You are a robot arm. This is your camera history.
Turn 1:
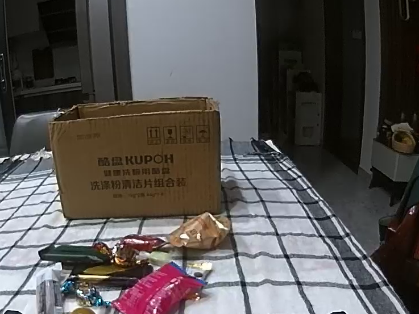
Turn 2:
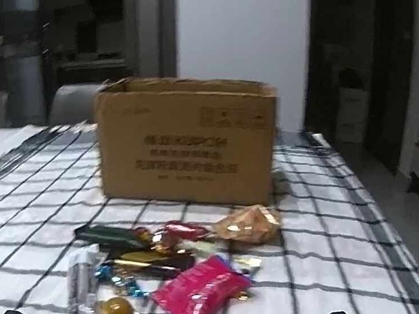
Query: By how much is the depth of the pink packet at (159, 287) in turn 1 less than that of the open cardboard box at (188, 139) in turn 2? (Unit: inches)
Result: 5
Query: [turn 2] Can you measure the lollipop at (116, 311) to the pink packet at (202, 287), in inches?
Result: 3
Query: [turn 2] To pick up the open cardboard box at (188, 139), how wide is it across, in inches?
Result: 9
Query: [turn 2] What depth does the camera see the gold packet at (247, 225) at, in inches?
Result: 14
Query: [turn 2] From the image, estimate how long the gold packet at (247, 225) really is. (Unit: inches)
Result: 3
